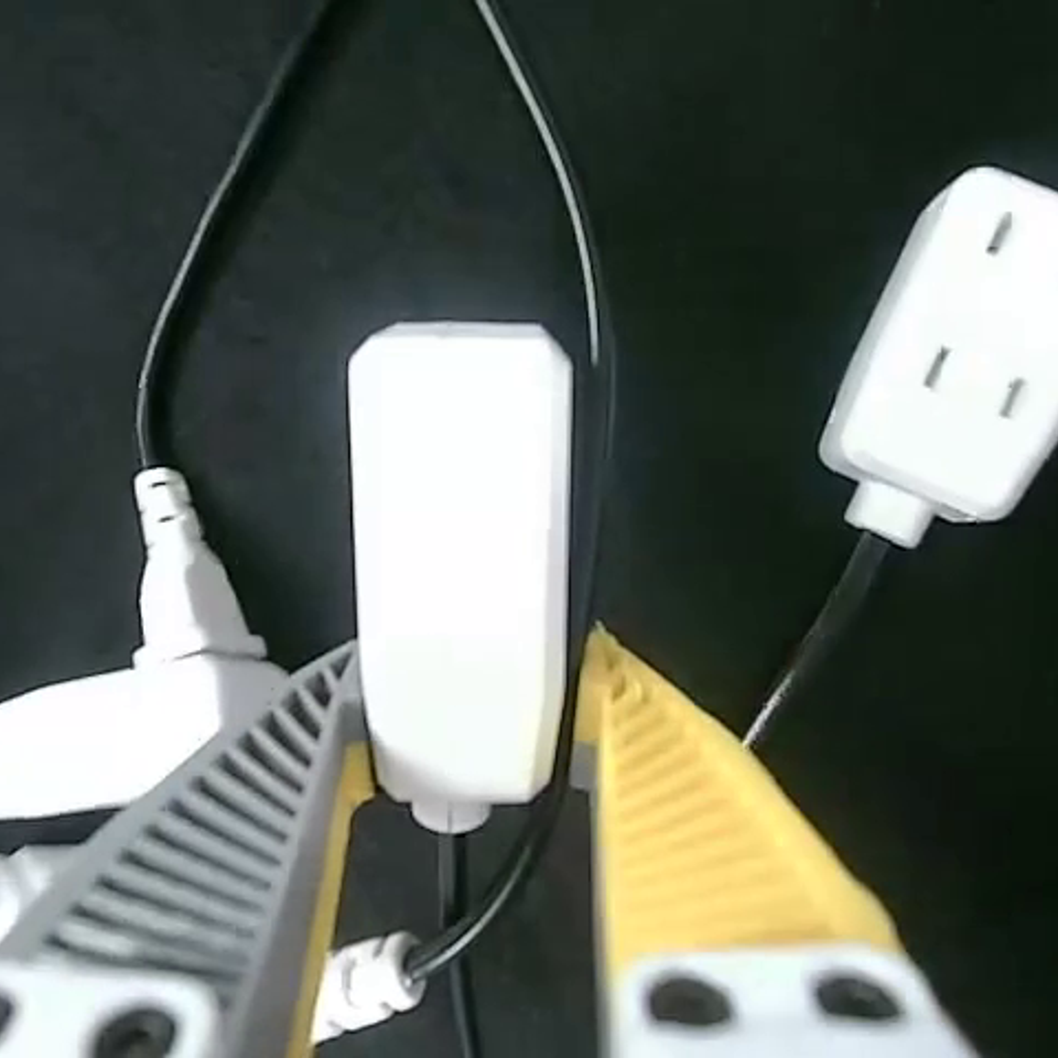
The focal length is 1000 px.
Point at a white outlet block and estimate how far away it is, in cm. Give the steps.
Position in the image: (979, 355)
Opposite edges: (884, 539), (1057, 192)
Apparent size = √((1057 − 884)² + (539 − 192)²) = 388 px
Actual size ≈ 5.8 cm
Depth = focal length × actual size / apparent size = 1000 × 5.8 / 388 = 14.9 cm
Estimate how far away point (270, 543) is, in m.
0.193
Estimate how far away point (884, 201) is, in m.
0.176
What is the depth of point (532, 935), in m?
0.188
